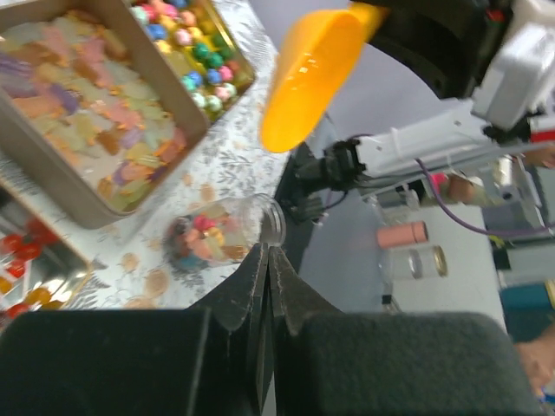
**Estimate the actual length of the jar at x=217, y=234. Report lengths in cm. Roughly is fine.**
14 centimeters

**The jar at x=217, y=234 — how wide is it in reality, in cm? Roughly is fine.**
7 centimeters

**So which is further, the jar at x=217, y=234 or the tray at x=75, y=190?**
the jar

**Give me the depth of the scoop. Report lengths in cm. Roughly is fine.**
24 centimeters

